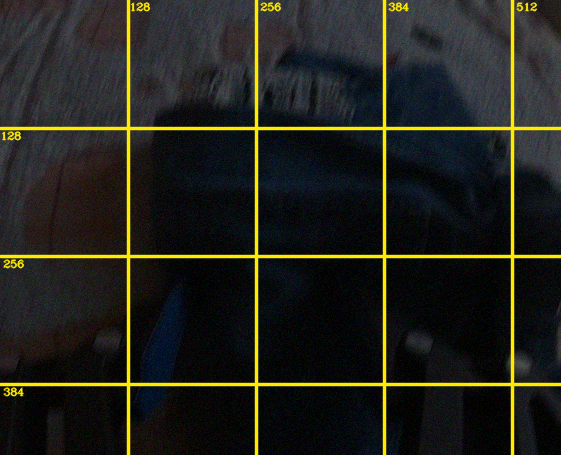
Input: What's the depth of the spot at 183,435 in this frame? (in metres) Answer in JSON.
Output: {"result_m": 0.114}
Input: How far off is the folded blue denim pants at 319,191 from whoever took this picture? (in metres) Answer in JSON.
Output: {"result_m": 0.106}
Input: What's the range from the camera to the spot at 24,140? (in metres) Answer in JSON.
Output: {"result_m": 0.134}
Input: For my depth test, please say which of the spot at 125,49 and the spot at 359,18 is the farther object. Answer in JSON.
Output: {"result": "spot at 359,18"}
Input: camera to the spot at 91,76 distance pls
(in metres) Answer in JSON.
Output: {"result_m": 0.155}
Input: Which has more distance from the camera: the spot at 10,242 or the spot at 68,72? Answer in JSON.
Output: {"result": "spot at 68,72"}
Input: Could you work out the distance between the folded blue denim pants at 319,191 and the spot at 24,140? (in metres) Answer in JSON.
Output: {"result_m": 0.141}
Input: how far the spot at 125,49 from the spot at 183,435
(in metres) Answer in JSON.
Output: {"result_m": 0.194}
